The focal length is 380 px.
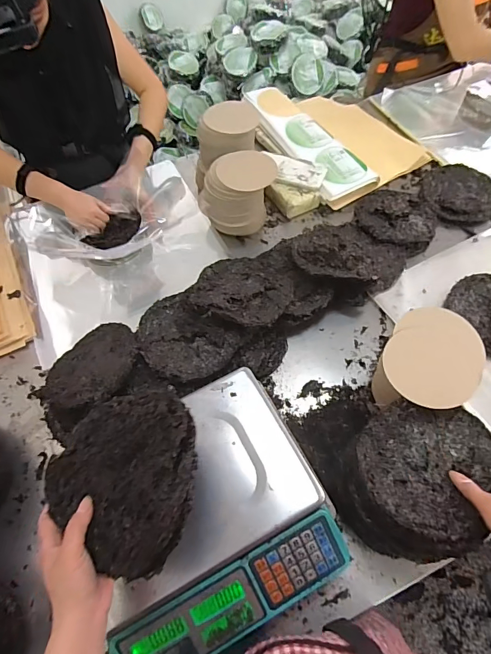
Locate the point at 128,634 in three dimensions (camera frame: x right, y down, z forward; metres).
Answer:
(-0.143, 0.377, 0.469)

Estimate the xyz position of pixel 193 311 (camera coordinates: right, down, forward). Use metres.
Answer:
(-0.103, -0.030, 0.765)

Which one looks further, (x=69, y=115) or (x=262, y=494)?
(x=69, y=115)

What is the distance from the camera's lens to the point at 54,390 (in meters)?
0.71

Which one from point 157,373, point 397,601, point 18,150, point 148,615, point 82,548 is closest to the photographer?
point 82,548

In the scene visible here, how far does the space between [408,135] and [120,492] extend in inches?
47.68

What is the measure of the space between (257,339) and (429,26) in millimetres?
1135

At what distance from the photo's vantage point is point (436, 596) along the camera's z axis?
1.12 metres

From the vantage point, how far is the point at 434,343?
23.77 inches

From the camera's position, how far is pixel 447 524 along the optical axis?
509 mm

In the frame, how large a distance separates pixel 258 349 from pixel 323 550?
370 mm

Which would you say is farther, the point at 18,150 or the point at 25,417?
the point at 18,150

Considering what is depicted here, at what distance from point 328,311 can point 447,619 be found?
98.6 centimetres

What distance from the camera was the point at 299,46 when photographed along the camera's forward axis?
1.67m

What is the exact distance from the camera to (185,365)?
73.5cm

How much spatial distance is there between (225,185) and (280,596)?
754mm

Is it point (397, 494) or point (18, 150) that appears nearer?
point (397, 494)

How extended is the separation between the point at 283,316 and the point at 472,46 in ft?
3.24

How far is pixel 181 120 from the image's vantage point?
5.883 feet

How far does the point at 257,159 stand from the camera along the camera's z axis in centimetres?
86.1

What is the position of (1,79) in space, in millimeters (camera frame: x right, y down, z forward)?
(-550, -558, 864)

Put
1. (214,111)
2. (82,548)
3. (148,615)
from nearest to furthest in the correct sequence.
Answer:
(82,548) → (148,615) → (214,111)

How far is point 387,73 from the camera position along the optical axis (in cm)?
126.1
